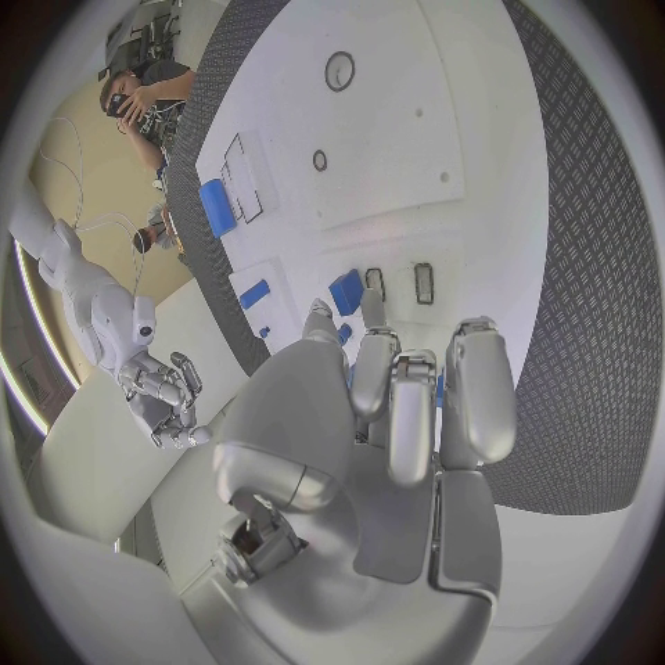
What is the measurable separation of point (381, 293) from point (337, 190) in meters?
0.067

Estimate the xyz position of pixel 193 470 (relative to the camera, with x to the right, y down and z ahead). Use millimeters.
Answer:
(-1048, 802, 1000)

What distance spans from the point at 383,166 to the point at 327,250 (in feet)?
0.236

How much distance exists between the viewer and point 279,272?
198 mm

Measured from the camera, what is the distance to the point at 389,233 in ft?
0.368

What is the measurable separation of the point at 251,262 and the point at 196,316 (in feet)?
4.138

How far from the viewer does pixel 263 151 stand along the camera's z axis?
0.445ft

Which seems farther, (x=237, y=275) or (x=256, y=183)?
(x=237, y=275)

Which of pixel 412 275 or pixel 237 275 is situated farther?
pixel 237 275

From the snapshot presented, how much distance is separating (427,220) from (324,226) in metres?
0.077

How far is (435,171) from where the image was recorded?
0.252 feet

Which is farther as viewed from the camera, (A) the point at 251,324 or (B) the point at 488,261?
(A) the point at 251,324

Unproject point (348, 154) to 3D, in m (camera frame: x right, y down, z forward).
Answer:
(0.008, -0.092, 0.098)

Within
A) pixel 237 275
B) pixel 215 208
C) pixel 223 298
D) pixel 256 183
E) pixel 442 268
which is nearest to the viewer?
pixel 442 268

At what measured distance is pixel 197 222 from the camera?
0.307 metres

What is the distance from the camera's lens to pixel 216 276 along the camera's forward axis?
361 millimetres

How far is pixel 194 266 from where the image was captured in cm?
44.7

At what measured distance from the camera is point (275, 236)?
182 millimetres

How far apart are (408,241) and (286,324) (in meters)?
0.173

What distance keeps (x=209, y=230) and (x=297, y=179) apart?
26.3 centimetres

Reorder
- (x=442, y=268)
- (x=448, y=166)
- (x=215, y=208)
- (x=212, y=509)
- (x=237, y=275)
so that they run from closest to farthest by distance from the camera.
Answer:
(x=448, y=166), (x=442, y=268), (x=215, y=208), (x=237, y=275), (x=212, y=509)

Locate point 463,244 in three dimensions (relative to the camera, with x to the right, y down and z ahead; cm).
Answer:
(7.5, -4.2, 8.9)

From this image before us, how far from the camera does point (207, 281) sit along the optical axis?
428mm
